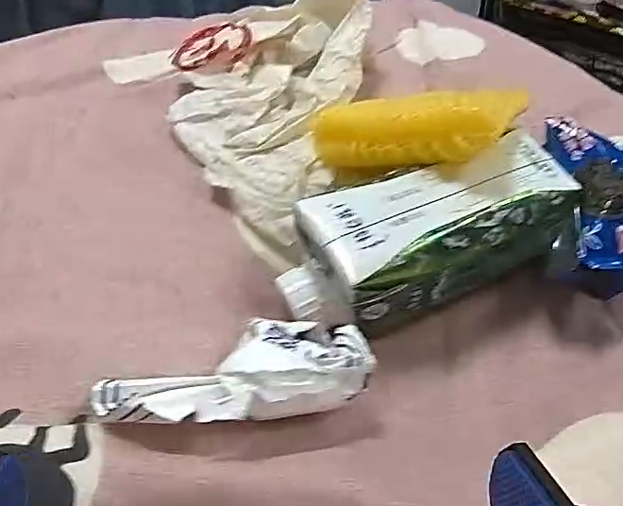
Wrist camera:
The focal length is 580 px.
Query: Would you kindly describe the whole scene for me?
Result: Several pieces of what looks like litter lie on a pink patterned cloth. There is a green and white carton on its side, a yellow textured item, a crumpled cream bag, a crumpled white wrapper and a blue wrapper. Two blue gripper tips show at the bottom edge.
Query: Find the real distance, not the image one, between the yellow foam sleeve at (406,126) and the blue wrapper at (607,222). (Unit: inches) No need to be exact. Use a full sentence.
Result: A straight line from the yellow foam sleeve at (406,126) to the blue wrapper at (607,222) would be 4 inches long.
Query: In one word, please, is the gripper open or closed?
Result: Open
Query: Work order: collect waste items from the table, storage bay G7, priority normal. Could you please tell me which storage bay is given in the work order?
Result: Bay G7
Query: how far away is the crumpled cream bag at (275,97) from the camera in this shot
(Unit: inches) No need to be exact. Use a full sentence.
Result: The z-distance from the camera to the crumpled cream bag at (275,97) is 12 inches.
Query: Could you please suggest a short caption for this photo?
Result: Assorted litter on pink cloth
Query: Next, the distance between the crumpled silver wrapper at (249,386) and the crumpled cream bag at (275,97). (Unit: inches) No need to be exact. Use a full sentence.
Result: The crumpled silver wrapper at (249,386) and the crumpled cream bag at (275,97) are 7 inches apart.
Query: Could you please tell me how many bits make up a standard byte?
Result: Eight bits
